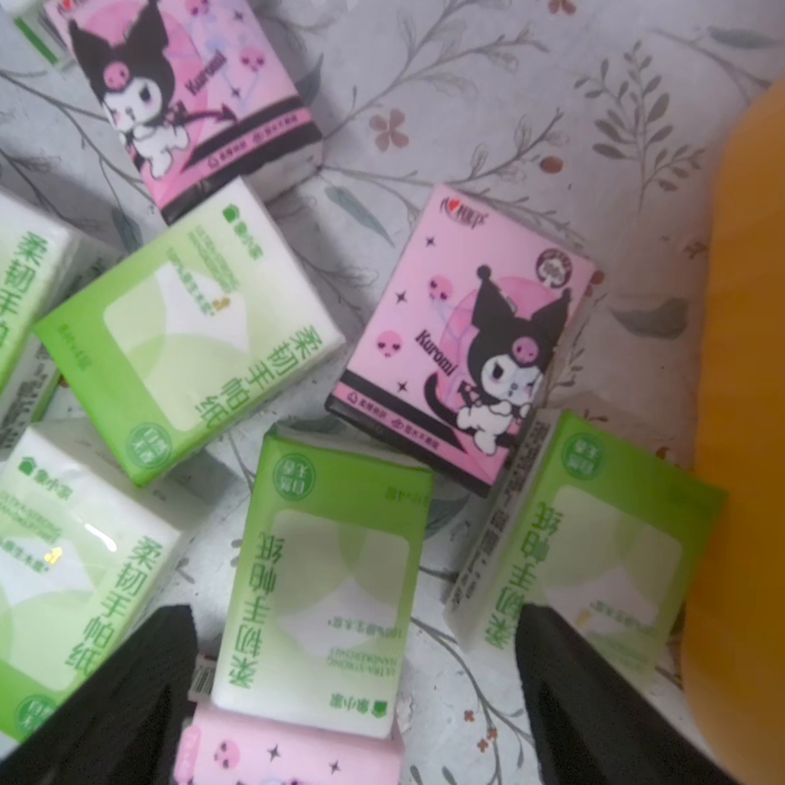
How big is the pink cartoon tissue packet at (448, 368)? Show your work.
True size: about 7.0 cm
Opposite edges: (406, 453), (521, 224)
Size in the image = sqrt((521 - 406)^2 + (453 - 224)^2) = 256 px
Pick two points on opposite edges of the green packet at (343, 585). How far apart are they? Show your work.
True size: about 5.1 cm
Opposite edges: (237, 566), (413, 598)
Size in the image = sqrt((413 - 237)^2 + (598 - 566)^2) = 179 px
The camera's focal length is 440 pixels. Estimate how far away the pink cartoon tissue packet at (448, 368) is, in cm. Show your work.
Depth = focal length * true size / size in the image = 440 * 7.0 / 256 = 12.0 cm
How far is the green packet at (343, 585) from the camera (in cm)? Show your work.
Depth = focal length * true size / size in the image = 440 * 5.1 / 179 = 12.5 cm
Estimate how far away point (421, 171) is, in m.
0.154
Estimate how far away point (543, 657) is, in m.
0.089
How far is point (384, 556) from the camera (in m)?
0.125
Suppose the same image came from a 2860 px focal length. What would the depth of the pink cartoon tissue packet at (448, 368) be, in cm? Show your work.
Depth = focal length * true size / size in the image = 2860 * 7.0 / 256 = 78.2 cm
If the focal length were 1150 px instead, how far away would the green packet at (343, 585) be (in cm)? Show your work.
Depth = focal length * true size / size in the image = 1150 * 5.1 / 179 = 32.8 cm
